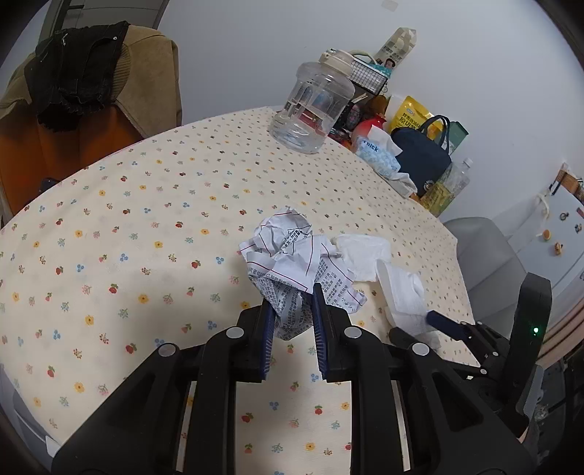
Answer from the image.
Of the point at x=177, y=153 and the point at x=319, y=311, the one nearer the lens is the point at x=319, y=311.
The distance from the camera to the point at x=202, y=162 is ten inches.
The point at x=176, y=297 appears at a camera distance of six inches.
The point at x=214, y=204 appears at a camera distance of nine inches.
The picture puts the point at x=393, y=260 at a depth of twelve inches.
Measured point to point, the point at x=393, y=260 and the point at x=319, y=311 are ten inches apart.
